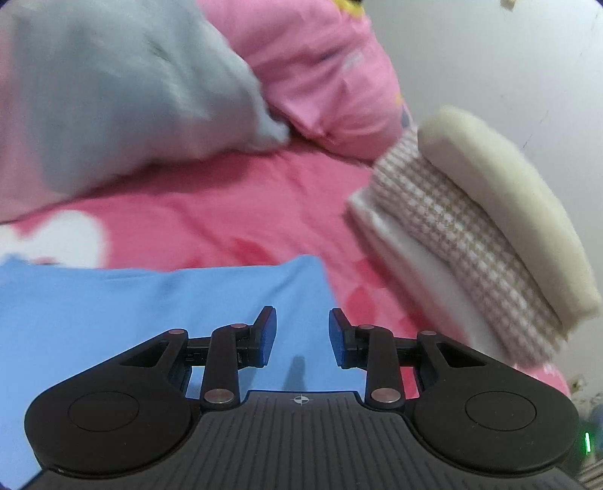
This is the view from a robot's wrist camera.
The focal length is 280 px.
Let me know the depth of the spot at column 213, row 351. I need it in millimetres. 84 mm
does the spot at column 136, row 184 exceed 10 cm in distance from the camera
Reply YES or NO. YES
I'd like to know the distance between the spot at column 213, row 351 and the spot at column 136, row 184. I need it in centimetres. 24.3 cm
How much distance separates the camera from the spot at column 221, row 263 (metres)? 0.239 m
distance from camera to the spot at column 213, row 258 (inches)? 9.5 in
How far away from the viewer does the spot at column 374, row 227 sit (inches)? 12.1 in
